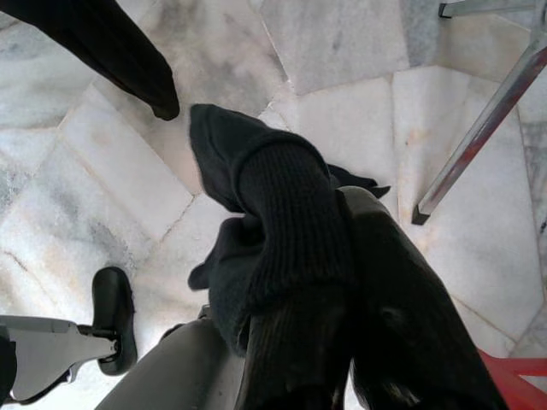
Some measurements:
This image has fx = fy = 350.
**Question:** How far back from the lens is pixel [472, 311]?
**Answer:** ~0.636 m

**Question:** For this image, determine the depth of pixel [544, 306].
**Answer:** ~0.635 m

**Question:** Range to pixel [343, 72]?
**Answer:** ~0.669 m

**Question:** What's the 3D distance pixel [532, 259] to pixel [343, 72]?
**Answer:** ~0.501 m

